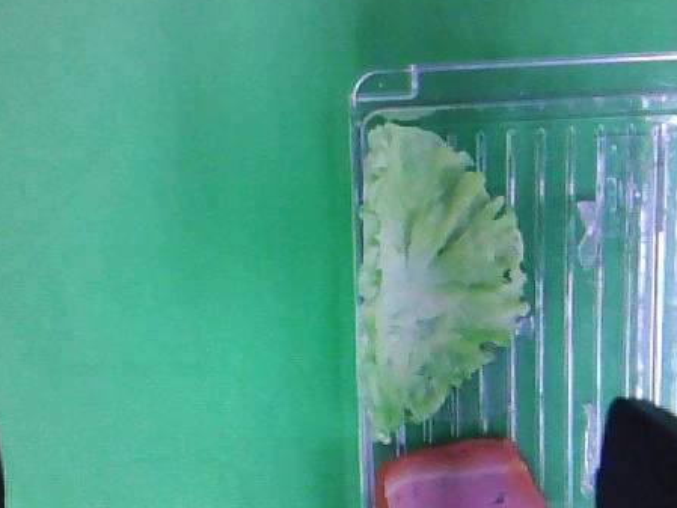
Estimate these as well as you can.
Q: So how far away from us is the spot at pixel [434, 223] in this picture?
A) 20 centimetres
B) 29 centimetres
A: B
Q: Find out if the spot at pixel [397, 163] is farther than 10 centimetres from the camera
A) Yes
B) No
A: A
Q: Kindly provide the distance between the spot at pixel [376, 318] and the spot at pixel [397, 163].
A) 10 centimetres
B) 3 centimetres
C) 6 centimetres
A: C
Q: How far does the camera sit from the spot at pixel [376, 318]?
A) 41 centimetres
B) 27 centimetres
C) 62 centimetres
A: B
